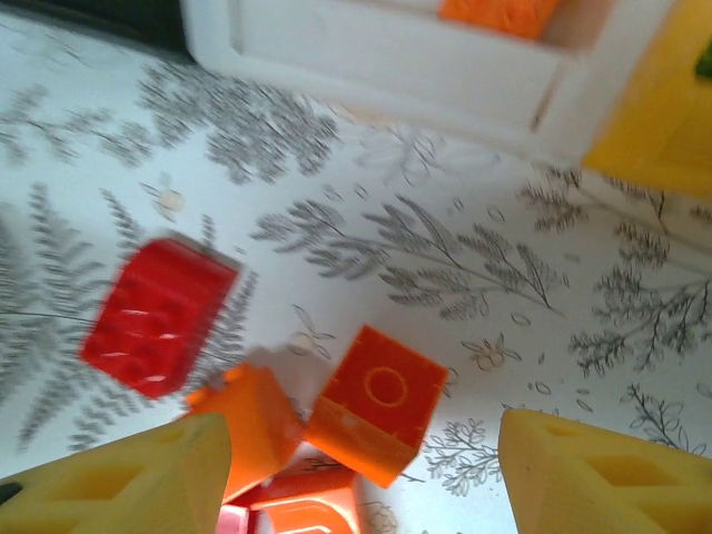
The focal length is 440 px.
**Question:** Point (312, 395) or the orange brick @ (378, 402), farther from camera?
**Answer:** Of point (312, 395) and the orange brick @ (378, 402), the more distant from the viewpoint is point (312, 395).

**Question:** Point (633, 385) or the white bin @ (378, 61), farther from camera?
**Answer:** Of point (633, 385) and the white bin @ (378, 61), the more distant from the viewpoint is point (633, 385).

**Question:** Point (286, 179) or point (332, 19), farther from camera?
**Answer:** Of point (286, 179) and point (332, 19), the more distant from the viewpoint is point (286, 179).

